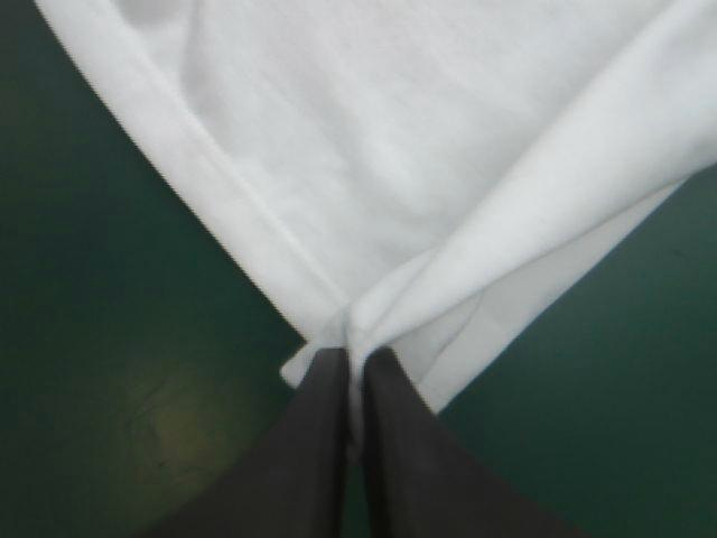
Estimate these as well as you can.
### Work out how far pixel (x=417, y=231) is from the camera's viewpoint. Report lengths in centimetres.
17.2 cm

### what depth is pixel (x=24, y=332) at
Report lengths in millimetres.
187 mm

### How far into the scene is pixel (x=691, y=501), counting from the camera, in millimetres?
177 mm

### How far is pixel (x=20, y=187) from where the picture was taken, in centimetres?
18.9 cm

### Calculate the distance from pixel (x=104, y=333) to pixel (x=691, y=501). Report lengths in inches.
7.8 in

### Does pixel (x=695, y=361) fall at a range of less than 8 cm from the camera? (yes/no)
no

